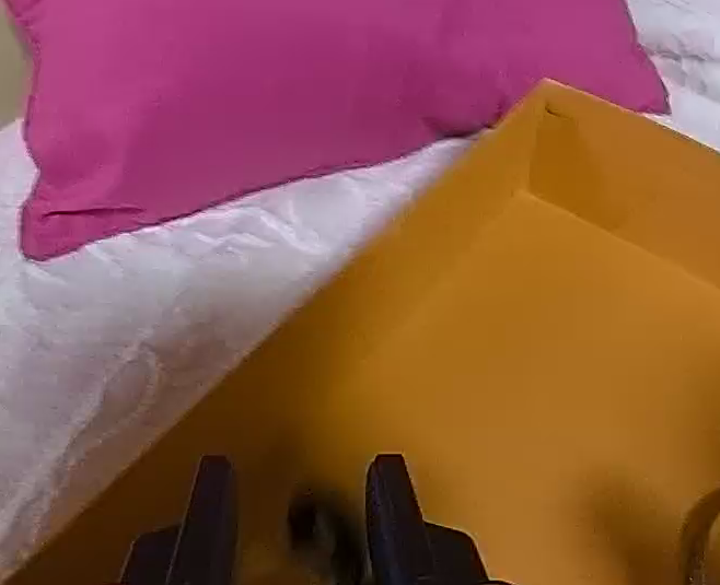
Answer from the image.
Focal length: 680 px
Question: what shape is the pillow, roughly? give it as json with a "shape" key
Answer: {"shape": "rectangular"}

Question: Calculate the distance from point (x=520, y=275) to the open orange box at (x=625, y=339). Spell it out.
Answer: Five centimetres.

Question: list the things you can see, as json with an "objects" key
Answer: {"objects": ["pink pillow", "white bedding", "open orange-yellow box", "dark gripper fingers", "small dark blurry object between the fingers", "curved dark-edged thing at the right edge"]}

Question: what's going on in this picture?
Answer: a gripper with two dark fingers is over an open orange-yellow box, which sits on white bedding near a pink pillow.

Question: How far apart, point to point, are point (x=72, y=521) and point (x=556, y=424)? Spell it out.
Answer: Sixteen centimetres.

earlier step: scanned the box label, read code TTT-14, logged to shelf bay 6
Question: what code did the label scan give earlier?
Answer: the label scan gave TTT-14.

